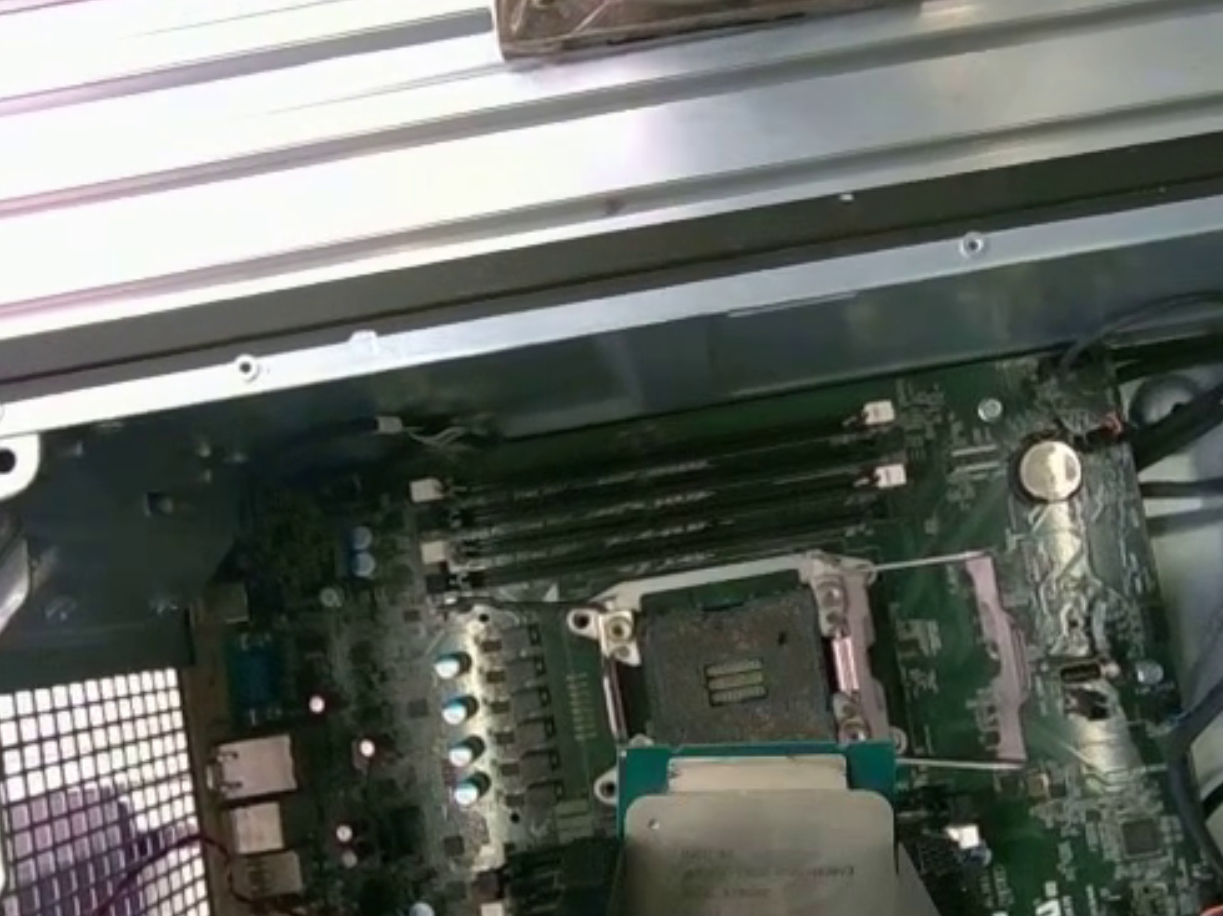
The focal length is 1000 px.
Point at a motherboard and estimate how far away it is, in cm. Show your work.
Location: (902, 562)
Opposite edges: (229, 662), (1172, 672)
Size in the image = √((1172 - 229)² + (672 - 662)²) = 943 px
Real size ≈ 30.8 cm
Depth = focal length · real size / size in the image = 1000 · 30.8 / 943 = 32.7 cm
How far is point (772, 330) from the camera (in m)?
0.248
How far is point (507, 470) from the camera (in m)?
0.332
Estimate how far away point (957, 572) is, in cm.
32.8
